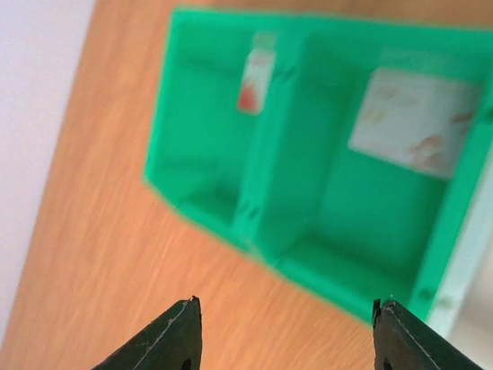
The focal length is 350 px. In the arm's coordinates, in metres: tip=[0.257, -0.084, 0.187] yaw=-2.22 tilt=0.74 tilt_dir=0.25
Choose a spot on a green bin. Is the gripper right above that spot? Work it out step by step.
Green bin: at (269, 168)
Going straight down, the gripper lands at: (438, 239)
Gap right in the image ≈ -0.082 m
Gap up in the image ≈ 0.047 m
Image right, in the arm's axes = (cos(yaw), sin(yaw)) = (cos(-2.22), sin(-2.22)) = (-0.605, -0.797)
Image up, in the arm's axes = (-sin(yaw), cos(yaw)) = (0.797, -0.605)
Move = gap right · image right + gap up · image up = -0.082 · (-0.605, -0.797) + 0.047 · (0.797, -0.605) = (0.087, 0.037) m
New position = tip + move = (0.257, -0.084) + (0.087, 0.037) = (0.344, -0.047) m
Distance to move = √(0.087² + 0.037²) = 0.095 m
Lined up (within 0.02 m)? 0.095 ≥ 0.02, so no
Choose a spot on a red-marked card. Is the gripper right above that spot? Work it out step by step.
Red-marked card: at (254, 85)
Going straight down, the gripper lands at: (438, 239)
Gap right in the image ≈ -0.157 m
Gap up in the image ≈ 0.128 m
Image right, in the arm's axes = (cos(yaw), sin(yaw)) = (cos(-2.22), sin(-2.22)) = (-0.605, -0.797)
Image up, in the arm's axes = (-sin(yaw), cos(yaw)) = (0.797, -0.605)
Move = gap right · image right + gap up · image up = -0.157 · (-0.605, -0.797) + 0.128 · (0.797, -0.605) = (0.197, 0.048) m
New position = tip + move = (0.257, -0.084) + (0.197, 0.048) = (0.454, -0.036) m
Distance to move = √(0.197² + 0.048²) = 0.203 m
Lined up (within 0.02 m)? 0.203 ≥ 0.02, so no
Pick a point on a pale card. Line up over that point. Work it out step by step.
Pale card: at (413, 123)
Going straight down, the gripper lands at: (438, 239)
Gap right in the image ≈ -0.016 m
Gap up in the image ≈ 0.079 m
Image right, in the arm's axes = (cos(yaw), sin(yaw)) = (cos(-2.22), sin(-2.22)) = (-0.605, -0.797)
Image up, in the arm's axes = (-sin(yaw), cos(yaw)) = (0.797, -0.605)
Move = gap right · image right + gap up · image up = -0.016 · (-0.605, -0.797) + 0.079 · (0.797, -0.605) = (0.073, -0.035) m
New position = tip + move = (0.257, -0.084) + (0.073, -0.035) = (0.330, -0.119) m
Distance to move = √(0.073² + (-0.035)²) = 0.081 m
Already lined up (within 0.02 m)? 0.081 ≥ 0.02, so no
